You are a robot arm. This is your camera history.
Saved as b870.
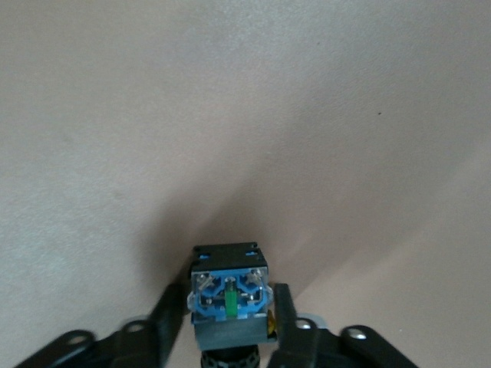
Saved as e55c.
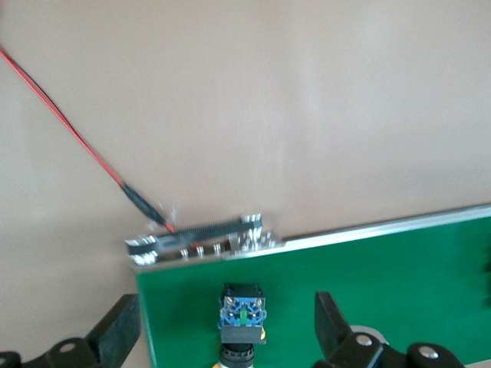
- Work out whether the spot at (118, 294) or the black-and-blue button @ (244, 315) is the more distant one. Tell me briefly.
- The spot at (118, 294), by depth.
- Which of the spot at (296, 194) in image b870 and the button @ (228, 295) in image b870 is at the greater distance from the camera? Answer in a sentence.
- My answer is the spot at (296, 194) in image b870.
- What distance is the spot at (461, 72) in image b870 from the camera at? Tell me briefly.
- Looks like 15.1 centimeters.
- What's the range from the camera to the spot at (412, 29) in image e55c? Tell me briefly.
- Approximately 33.6 centimeters.
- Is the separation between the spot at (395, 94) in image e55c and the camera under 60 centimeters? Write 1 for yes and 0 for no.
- 1
